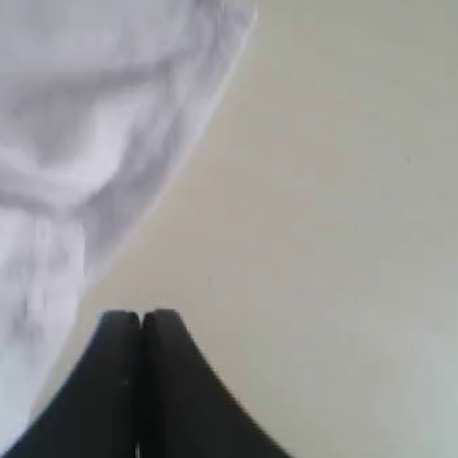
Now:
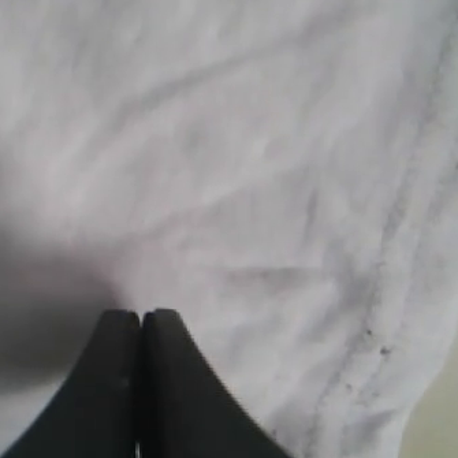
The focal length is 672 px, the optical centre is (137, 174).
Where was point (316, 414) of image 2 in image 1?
hidden
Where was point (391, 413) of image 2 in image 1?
hidden
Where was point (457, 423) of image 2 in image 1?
[219, 346]
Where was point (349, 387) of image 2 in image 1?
hidden
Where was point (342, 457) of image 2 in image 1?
hidden
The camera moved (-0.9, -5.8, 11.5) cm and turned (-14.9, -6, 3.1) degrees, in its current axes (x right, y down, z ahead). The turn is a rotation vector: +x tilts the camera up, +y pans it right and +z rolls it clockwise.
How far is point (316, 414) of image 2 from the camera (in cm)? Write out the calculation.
Match in image 1: hidden, so can't triangulate
Depth by eye ≈ 14.5 cm
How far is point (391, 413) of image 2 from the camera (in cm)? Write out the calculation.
Match in image 1: hidden, so can't triangulate
Depth by eye ≈ 14.6 cm
